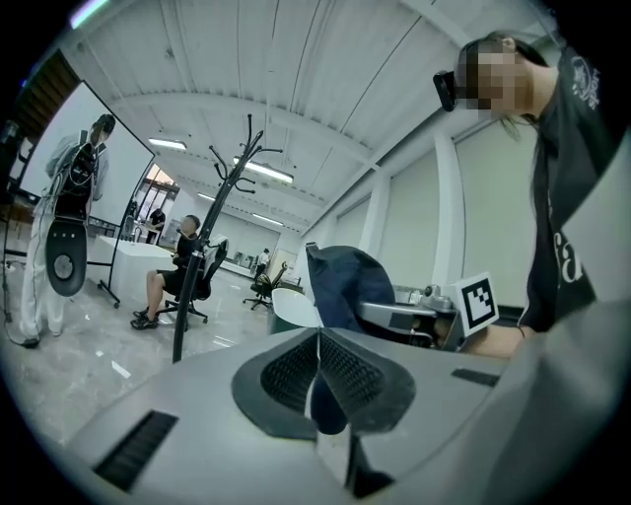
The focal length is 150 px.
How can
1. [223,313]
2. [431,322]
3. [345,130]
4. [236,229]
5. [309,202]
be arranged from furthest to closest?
1. [236,229]
2. [309,202]
3. [223,313]
4. [345,130]
5. [431,322]

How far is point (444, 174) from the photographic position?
0.840 m

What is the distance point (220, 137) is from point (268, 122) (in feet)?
4.899

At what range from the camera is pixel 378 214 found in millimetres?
1699

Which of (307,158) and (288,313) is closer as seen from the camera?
(288,313)

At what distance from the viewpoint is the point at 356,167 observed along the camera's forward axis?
7.476 feet

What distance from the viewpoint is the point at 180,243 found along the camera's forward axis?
144.7 cm

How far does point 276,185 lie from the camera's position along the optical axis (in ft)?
11.258

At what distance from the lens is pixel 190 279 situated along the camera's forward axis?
59.0 cm

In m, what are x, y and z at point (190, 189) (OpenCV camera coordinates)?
(-4.986, -2.459, 4.553)

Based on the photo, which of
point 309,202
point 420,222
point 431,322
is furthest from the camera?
point 309,202

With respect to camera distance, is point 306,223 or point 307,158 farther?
point 306,223

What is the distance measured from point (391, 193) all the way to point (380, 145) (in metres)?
0.739

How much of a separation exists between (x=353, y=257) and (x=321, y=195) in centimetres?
359.7

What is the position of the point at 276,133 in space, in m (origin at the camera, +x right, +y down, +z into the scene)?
(-0.655, -1.899, 1.963)

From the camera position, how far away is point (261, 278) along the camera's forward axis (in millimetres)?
3191

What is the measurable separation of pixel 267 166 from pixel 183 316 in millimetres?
2676

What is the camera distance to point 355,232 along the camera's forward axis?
2550 millimetres

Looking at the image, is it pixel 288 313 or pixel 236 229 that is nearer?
pixel 288 313

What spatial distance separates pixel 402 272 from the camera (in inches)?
47.73

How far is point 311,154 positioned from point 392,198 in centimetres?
158.3

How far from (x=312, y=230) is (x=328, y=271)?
14.815 feet

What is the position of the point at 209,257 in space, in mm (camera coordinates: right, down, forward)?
(-1450, 77, 1741)
